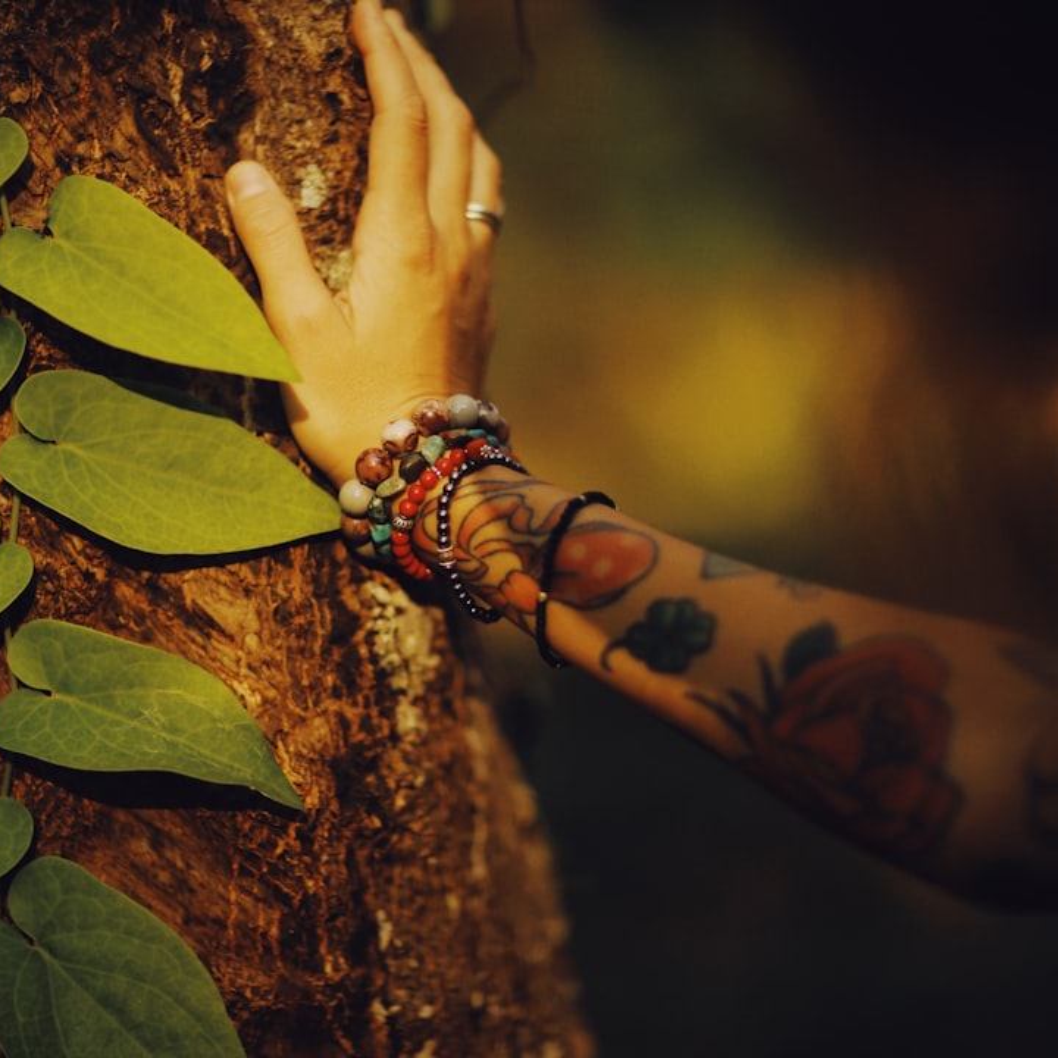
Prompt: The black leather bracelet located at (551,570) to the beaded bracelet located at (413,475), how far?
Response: Best guess: 0.060 m.

